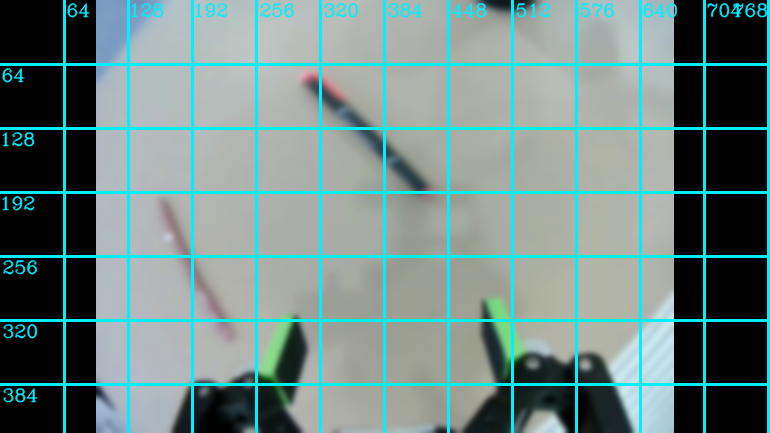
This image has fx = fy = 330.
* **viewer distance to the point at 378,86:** 9.4 in.
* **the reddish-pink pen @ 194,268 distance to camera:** 9.9 in.
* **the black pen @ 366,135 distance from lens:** 9.1 in.
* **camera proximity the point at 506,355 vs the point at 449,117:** The point at 506,355.
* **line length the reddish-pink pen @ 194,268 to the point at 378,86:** 8.6 in.
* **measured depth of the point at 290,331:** 5.4 in.
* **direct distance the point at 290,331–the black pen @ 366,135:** 5.9 in.
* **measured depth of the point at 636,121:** 8.6 in.
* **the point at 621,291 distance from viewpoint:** 8.8 in.
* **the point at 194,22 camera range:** 10.1 in.
